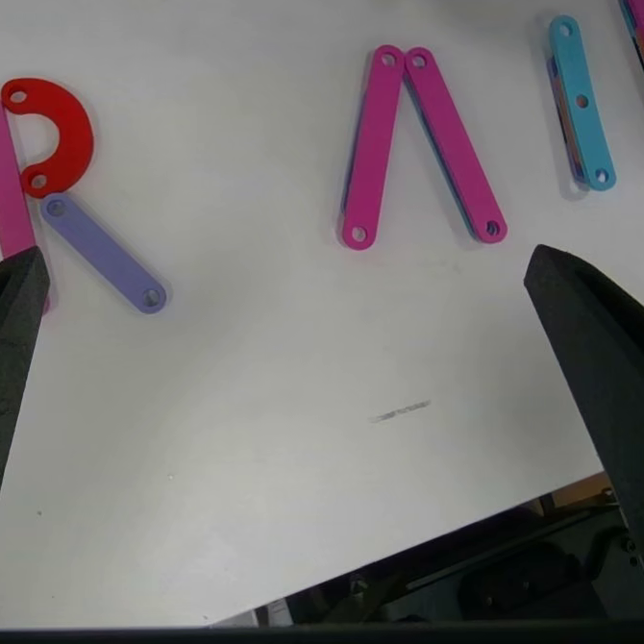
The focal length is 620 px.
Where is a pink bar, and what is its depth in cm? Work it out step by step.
Position in the image: (441, 118)
Edge pixels: (411, 49), (495, 242)
Size in the image = √((495 - 411)² + (242 - 49)²) = 210 px
Physical size ≈ 13.2 cm
Distance from the camera = focal length · physical size / size in the image = 620 · 13.2 / 210 = 39.0 cm
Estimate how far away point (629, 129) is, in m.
0.415
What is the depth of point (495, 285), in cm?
38.3
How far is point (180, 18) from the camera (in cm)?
37.5
